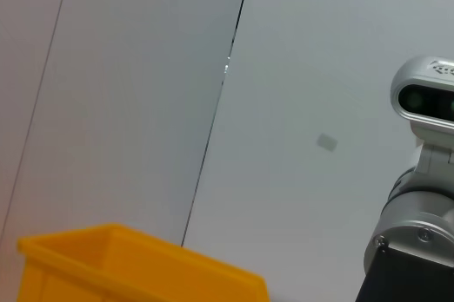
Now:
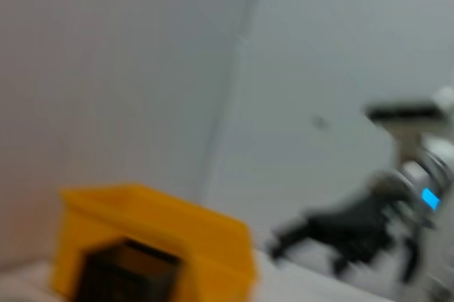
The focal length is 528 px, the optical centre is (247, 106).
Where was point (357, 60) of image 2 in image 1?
[325, 24]
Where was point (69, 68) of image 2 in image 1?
out of view
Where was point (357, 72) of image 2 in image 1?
[325, 38]
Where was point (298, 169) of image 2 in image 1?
[252, 149]
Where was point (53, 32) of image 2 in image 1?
out of view
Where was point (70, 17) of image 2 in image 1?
out of view
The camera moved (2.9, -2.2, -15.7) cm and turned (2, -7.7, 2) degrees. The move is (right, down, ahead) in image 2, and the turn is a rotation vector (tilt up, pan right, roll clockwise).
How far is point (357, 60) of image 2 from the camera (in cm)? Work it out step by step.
Same point in image 1: (325, 24)
Lens distortion: small
With the camera's turn undone = (325, 24) rotated by (-2, 7.7, -2) degrees = (396, 37)
Disparity in x = 396 − 357 = 39 px
Pixels from centre = 396 − 247 = 149 px
Depth = (focal length × move right − pixels from centre × move ahead) / disparity = (528 × 2.9 − 149 × (-15.7)) / 39 = (1531.2 − (-2339.3)) / 39 = 3870.5 / 39 = 99.2 cm
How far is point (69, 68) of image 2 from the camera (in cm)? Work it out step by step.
Same point in image 1: out of view, so can't triangulate
Estimated depth ≈ 66.1 cm
